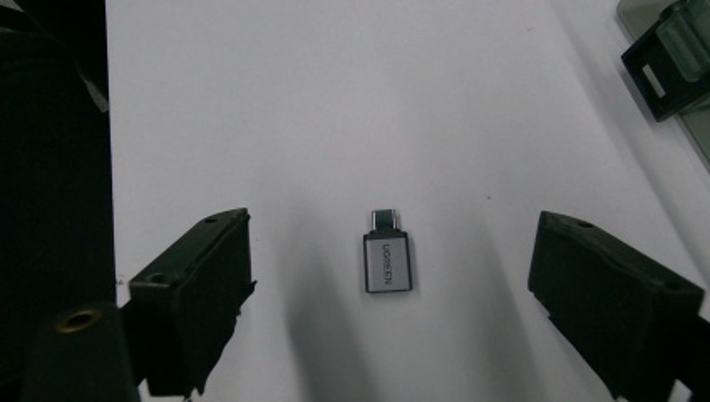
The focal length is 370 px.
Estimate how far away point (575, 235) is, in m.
0.076
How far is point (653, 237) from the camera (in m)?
0.115
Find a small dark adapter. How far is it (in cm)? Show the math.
Position in the image: (387, 272)
Endpoints: (385, 209), (388, 290)
Apparent span = sqrt((388 - 385)**2 + (290 - 209)**2) = 81 px
Physical span ~ 2.6 cm
Distance = focal length * physical span / apparent span = 370 * 2.6 / 81 = 11.9 cm
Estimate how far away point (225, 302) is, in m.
0.078
